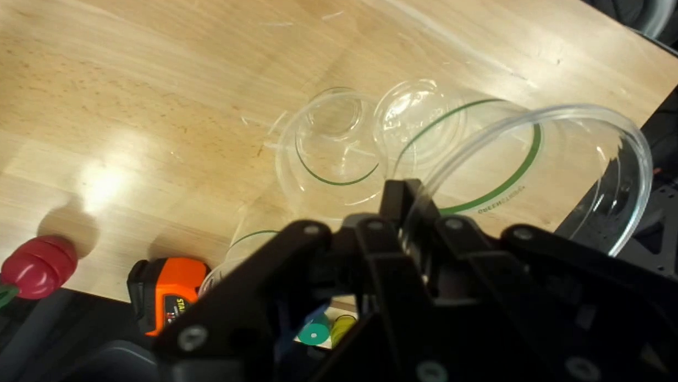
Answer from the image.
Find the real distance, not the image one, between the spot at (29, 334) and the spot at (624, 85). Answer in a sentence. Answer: My estimate is 1.145 meters.
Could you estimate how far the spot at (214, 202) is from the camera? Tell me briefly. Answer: Close to 0.379 meters.
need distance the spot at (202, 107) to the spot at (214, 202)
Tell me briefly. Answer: Estimated: 0.091 meters.
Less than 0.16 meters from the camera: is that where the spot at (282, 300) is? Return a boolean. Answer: true
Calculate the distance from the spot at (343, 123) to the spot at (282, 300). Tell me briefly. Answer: ~0.266 meters
